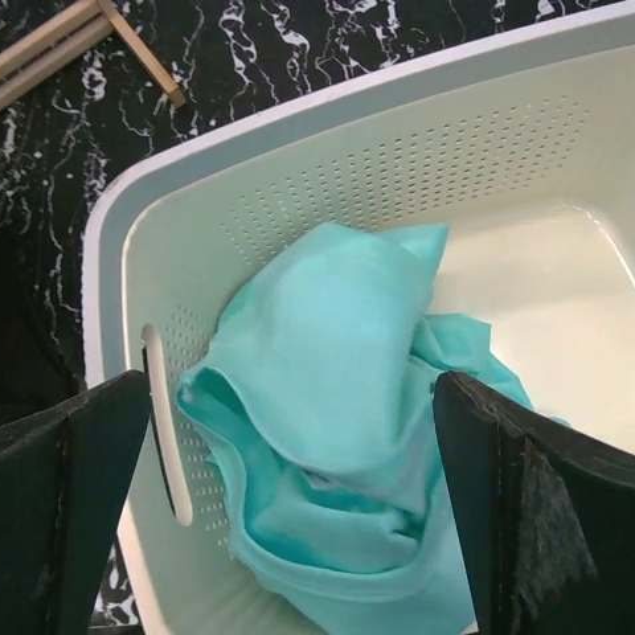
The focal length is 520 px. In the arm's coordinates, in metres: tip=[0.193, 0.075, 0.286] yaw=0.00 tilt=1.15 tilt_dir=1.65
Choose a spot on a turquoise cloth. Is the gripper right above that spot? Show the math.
Turquoise cloth: at (308, 396)
Where the gripper would land: (358, 430)
Error right in the picture ~ -0.016 m
Error up in the picture ~ 0.011 m
Picture right, in the arm's axes = (cos(yaw), sin(yaw)) = (cos(0.00), sin(0.00)) = (1.000, 0.000)
Picture up, in the arm's axes = (-sin(yaw), cos(yaw)) = (0.000, 1.000)
Move = error right * picture right + error up * picture up = -0.016 * (1.000, 0.000) + 0.011 * (0.000, 1.000) = (-0.016, 0.011) m
Goal = tip + move = (0.193, 0.075) + (-0.016, 0.011) = (0.177, 0.086) m
Length of the move = sqrt((-0.016)**2 + 0.011**2) = 0.019 m
Lined up (within 0.02 m)? 0.019 < 0.02, so yes
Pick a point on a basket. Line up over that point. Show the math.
Basket: at (573, 144)
Where the gripper would land: (358, 430)
Error right in the picture ~ 0.157 m
Error up in the picture ~ 0.185 m
Picture right, in the arm's axes = (cos(yaw), sin(yaw)) = (cos(0.00), sin(0.00)) = (1.000, 0.000)
Picture up, in the arm's axes = (-sin(yaw), cos(yaw)) = (0.000, 1.000)
Move = error right * picture right + error up * picture up = 0.157 * (1.000, 0.000) + 0.185 * (0.000, 1.000) = (0.157, 0.185) m
Goal = tip + move = (0.193, 0.075) + (0.157, 0.185) = (0.350, 0.260) m
Length of the move = sqrt(0.157**2 + 0.185**2) = 0.243 m
Lined up before the move (within 0.02 m)? 0.243 >= 0.02, so no
